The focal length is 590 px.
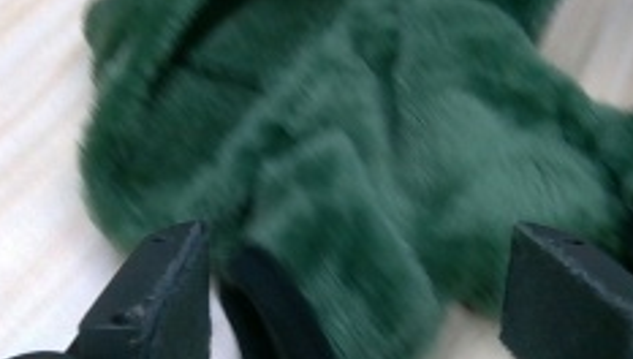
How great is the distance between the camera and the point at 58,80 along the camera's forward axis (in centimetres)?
22.0

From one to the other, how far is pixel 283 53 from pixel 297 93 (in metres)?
0.041

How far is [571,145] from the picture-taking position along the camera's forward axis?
15.9 cm

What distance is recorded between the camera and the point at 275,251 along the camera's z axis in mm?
140

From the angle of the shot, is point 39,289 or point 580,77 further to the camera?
point 580,77

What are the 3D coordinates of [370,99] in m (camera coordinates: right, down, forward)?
(0.015, -0.022, 0.167)

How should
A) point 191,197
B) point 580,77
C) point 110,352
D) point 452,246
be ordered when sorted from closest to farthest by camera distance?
point 110,352 → point 452,246 → point 191,197 → point 580,77

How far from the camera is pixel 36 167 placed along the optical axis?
0.650 ft

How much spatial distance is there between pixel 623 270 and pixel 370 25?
12.1 centimetres

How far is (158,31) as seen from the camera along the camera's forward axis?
0.172m

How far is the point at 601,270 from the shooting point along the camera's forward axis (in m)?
0.081

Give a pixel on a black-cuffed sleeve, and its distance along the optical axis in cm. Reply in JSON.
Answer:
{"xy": [330, 297], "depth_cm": 13.9}

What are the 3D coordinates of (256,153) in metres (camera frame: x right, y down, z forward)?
(-0.017, -0.007, 0.167)

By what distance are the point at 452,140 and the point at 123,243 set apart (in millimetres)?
95

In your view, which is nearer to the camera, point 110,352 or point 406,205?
point 110,352

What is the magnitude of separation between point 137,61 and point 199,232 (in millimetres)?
93

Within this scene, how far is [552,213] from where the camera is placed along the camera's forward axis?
146 millimetres

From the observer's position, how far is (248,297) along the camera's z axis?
0.447ft
